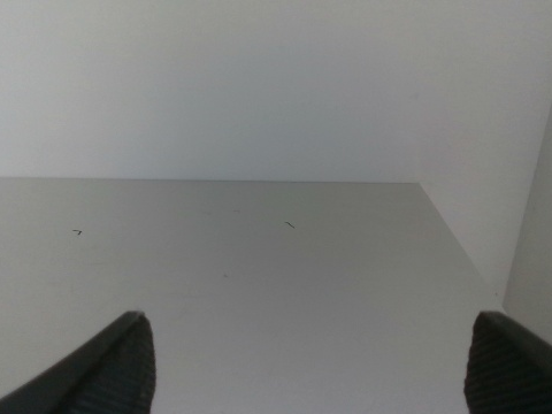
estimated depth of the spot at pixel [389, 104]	63.3 centimeters.
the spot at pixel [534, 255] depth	66.5 centimeters.
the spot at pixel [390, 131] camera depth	64.8 centimeters.
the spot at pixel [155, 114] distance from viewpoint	63.8 centimeters.
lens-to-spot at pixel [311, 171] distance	67.3 centimeters.
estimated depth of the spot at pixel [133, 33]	59.6 centimeters.
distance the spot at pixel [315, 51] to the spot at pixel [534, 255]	37.9 centimeters.
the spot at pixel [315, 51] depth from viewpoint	60.5 centimeters.
